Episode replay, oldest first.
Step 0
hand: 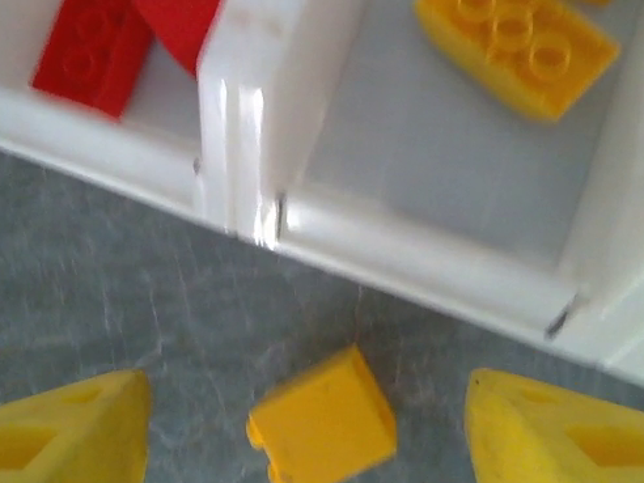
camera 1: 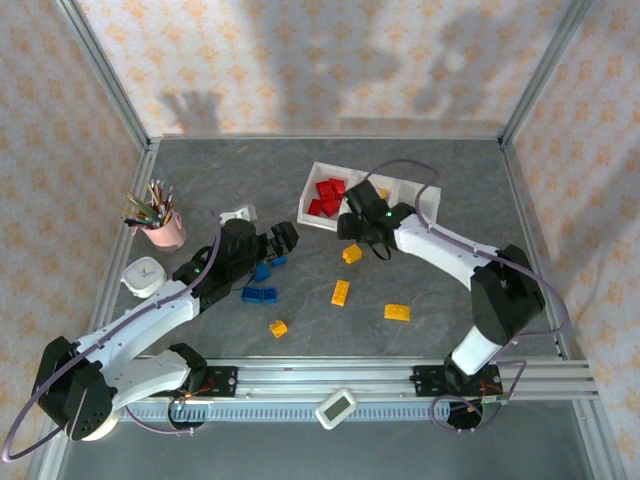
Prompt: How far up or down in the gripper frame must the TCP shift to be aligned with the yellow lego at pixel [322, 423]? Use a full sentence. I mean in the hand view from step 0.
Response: In the gripper's frame, the yellow lego at pixel [322, 423] sits relative to its pointing line, up or down, at 6.3 centimetres down.

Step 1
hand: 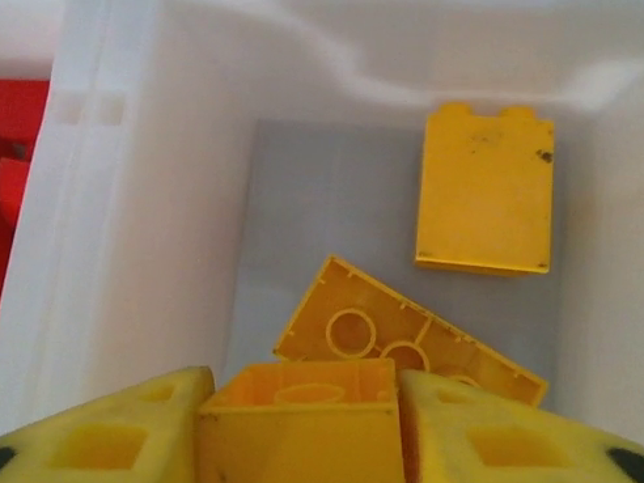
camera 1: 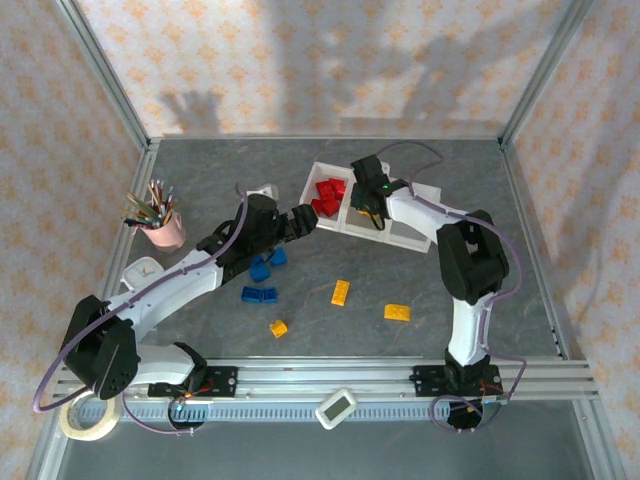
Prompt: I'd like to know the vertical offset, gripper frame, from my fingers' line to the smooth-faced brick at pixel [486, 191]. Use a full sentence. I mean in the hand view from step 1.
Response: In the gripper's frame, the smooth-faced brick at pixel [486, 191] sits relative to its pointing line, up or down, at 1.9 centimetres up.

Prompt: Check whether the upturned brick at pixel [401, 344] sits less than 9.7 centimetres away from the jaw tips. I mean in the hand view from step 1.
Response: Yes.

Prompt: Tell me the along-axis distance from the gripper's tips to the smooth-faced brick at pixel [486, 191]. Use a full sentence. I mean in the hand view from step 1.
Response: Looking down the gripper's axis, the fingertips are behind the smooth-faced brick at pixel [486, 191] by 4.7 centimetres.

